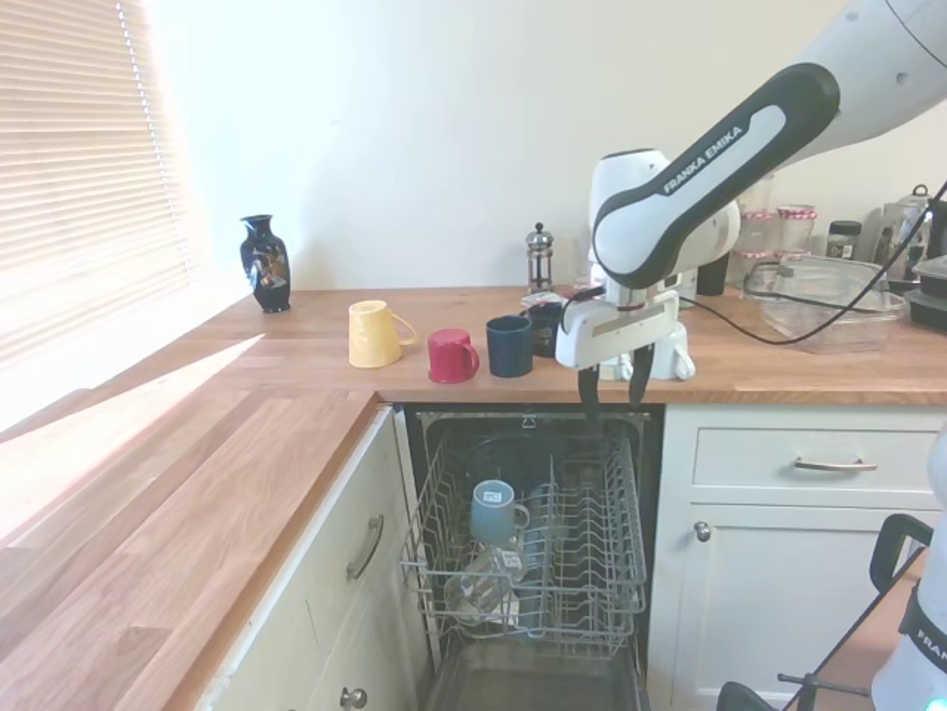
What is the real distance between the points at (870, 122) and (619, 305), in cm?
33.1
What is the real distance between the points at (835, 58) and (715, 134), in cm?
9.8
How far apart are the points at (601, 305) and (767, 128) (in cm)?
29.2
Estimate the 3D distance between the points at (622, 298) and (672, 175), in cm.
20.7
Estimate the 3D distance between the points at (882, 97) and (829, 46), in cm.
5.7
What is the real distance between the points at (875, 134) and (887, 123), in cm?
1.5
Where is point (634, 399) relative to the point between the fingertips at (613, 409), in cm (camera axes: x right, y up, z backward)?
3.4, 1.3, -1.7
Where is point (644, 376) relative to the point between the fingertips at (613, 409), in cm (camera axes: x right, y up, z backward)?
4.4, 4.6, 0.1
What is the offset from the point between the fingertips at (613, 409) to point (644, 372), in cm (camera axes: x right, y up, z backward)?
4.3, 5.3, 0.4
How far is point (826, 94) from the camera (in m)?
0.46
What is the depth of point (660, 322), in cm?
81.1
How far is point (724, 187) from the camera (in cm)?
52.0
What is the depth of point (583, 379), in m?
0.79
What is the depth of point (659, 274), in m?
0.59
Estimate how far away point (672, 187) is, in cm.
55.0
